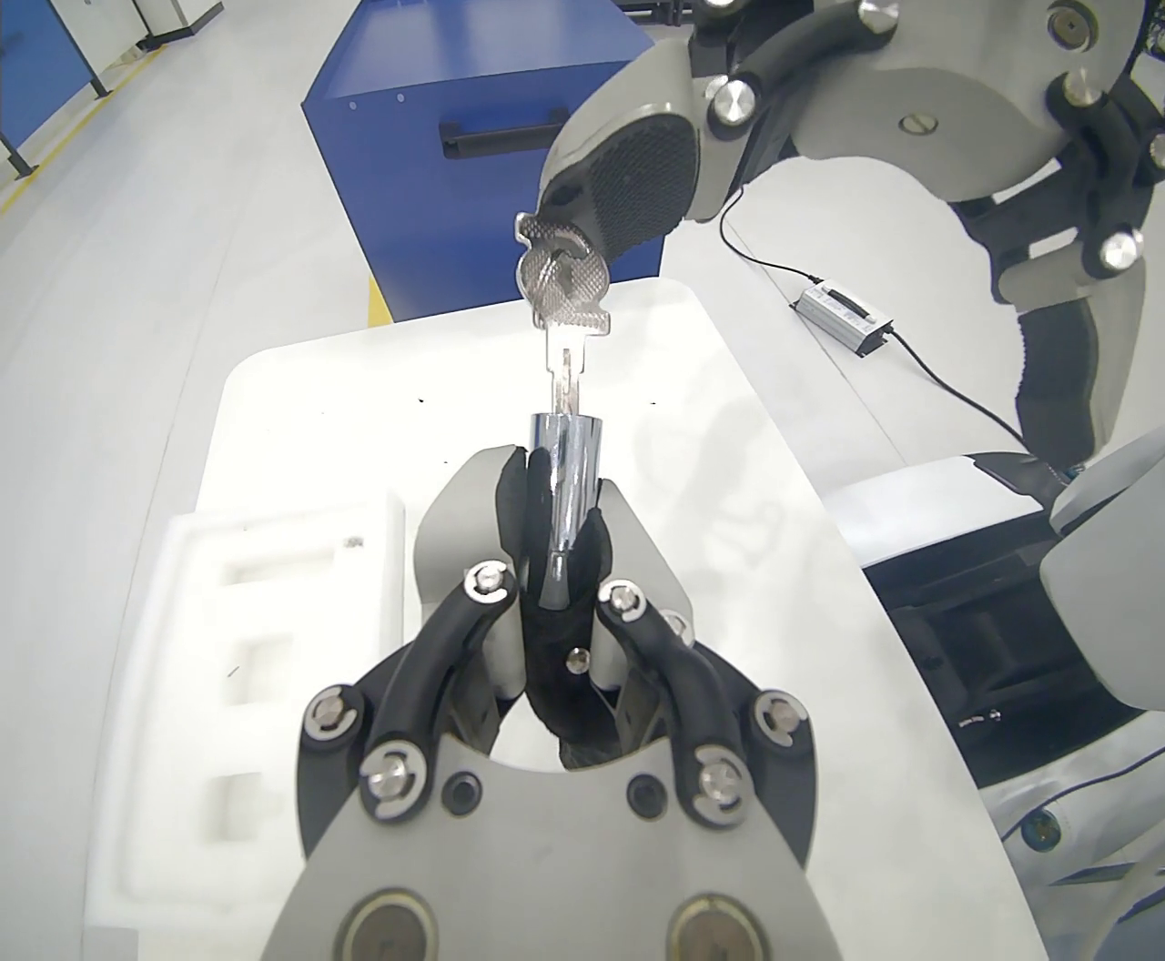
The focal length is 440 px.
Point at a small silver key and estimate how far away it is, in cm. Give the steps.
Pixel: (564, 281)
Edge pixels: (561, 225), (568, 412)
Apparent size = sqrt((568 - 561)^2 + (412 - 225)^2) = 187 px
True size: about 4.6 cm
Distance = focal length * true size / apparent size = 440 * 4.6 / 187 = 10.8 cm
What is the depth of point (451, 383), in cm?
49.9
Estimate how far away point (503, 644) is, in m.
0.09
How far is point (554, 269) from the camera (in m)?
0.11
